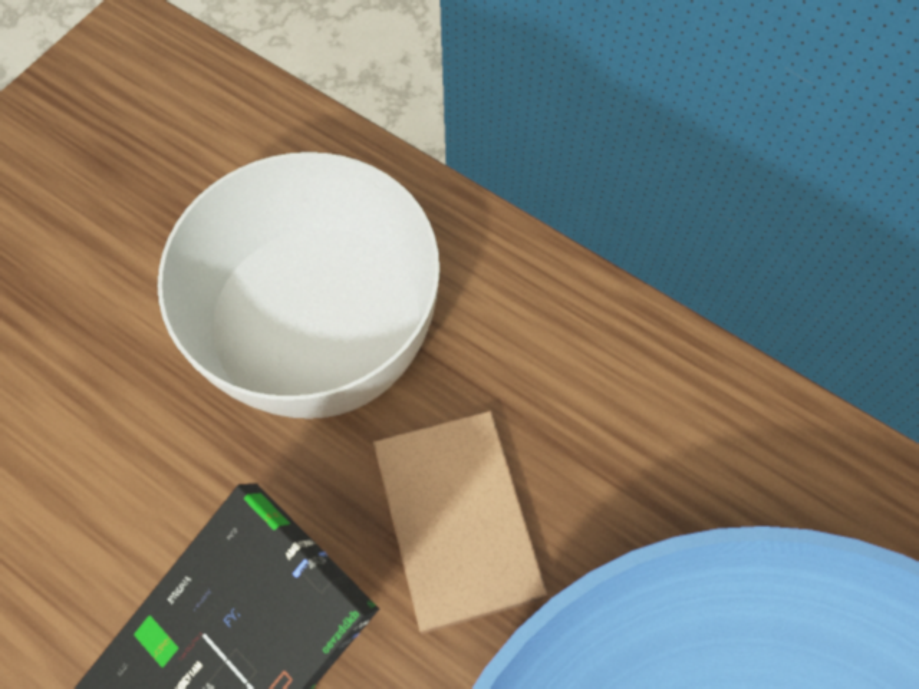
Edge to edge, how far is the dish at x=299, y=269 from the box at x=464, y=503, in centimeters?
1.7
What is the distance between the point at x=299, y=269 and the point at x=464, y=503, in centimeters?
14.2
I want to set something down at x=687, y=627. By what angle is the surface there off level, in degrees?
41
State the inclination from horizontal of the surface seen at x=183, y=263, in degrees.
82
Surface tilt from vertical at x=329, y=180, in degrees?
8
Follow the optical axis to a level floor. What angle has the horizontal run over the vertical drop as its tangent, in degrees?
24
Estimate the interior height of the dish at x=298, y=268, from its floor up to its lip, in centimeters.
4.8
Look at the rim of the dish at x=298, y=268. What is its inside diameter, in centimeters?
11.6
